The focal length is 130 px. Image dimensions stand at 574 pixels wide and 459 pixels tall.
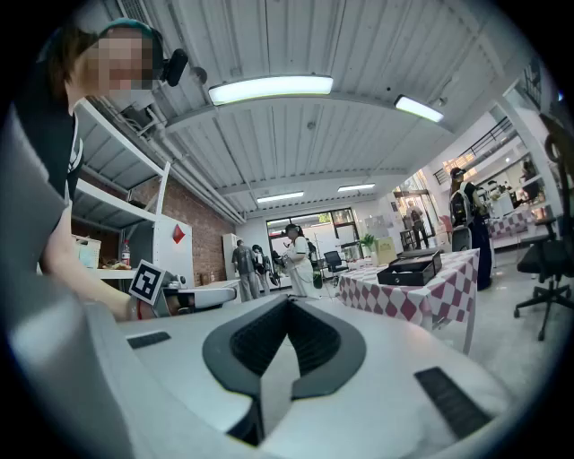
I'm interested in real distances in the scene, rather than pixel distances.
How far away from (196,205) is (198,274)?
142.9 centimetres

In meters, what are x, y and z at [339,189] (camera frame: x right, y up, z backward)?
(1.464, 0.990, -3.515)

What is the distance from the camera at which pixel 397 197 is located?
4567 mm

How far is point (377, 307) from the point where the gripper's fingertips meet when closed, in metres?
0.76

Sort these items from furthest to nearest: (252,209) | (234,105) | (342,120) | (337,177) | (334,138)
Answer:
(252,209) → (337,177) → (334,138) → (342,120) → (234,105)

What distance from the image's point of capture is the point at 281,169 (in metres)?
2.94

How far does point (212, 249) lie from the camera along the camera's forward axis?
2922mm

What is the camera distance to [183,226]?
1.28 metres

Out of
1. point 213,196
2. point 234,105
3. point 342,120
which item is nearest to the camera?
point 234,105

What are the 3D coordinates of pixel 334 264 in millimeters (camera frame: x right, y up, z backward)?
(1439, -1190, -3858)

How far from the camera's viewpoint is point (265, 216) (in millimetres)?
4932

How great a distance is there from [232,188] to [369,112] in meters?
3.24

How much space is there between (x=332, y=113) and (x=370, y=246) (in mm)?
2013

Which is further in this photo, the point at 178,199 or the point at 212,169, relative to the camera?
the point at 212,169

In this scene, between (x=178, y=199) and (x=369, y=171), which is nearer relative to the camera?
(x=178, y=199)

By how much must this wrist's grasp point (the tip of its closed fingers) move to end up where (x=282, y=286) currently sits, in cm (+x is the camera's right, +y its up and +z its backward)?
(-13.9, -205.7, -432.5)

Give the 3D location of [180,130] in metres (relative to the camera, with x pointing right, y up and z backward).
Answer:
(-1.554, 1.402, -1.436)

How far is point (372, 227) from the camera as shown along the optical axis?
14.754 feet

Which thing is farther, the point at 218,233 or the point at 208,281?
the point at 218,233

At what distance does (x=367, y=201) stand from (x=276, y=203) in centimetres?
359.2

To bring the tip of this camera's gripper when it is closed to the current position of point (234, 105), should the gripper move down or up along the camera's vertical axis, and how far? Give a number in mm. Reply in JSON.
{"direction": "up", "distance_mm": 1474}

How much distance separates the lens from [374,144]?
94.58 inches

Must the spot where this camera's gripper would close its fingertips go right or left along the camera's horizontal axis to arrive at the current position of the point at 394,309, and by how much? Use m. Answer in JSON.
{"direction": "right", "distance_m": 0.477}

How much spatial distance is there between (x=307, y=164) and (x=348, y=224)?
9.804ft

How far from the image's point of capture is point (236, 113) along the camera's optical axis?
1477 mm

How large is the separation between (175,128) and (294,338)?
89.42 inches

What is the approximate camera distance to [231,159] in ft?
7.65
